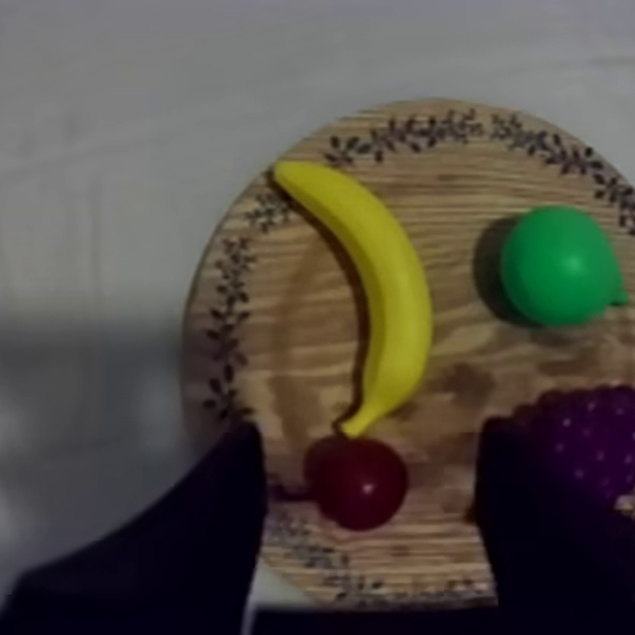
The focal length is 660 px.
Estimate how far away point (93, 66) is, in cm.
38.3
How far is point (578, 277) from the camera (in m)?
0.352
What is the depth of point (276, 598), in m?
0.358
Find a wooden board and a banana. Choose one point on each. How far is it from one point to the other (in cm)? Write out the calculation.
Wooden board: pixel (463, 161), depth: about 40.1 cm
Banana: pixel (325, 189), depth: about 36.0 cm
Difference in the image plane: about 8.9 cm
Depth difference = 40.1 - 36.0 = 4.1 cm
Total distance = sqrt(difference in the image plane^2 + depth difference^2) = sqrt(8.9^2 + 4.1^2) = 9.8 cm
